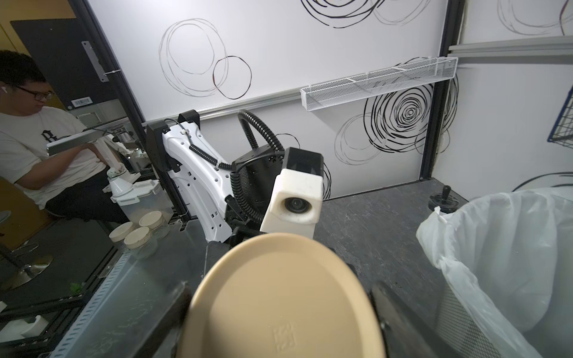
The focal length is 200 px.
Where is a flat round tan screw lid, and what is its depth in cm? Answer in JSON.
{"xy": [279, 297], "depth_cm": 7.9}
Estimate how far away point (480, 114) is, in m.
0.599
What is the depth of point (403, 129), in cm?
76.0
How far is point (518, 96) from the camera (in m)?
0.503
